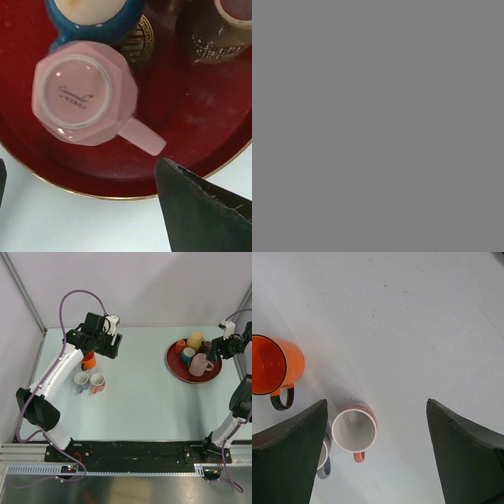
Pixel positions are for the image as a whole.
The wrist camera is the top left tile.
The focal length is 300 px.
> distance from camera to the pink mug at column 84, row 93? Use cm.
About 18.8 cm.
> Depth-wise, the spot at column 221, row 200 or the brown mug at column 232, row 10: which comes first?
The spot at column 221, row 200.
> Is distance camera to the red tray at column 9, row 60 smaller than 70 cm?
Yes.
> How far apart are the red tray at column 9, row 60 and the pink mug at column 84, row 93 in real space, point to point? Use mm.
About 155 mm.
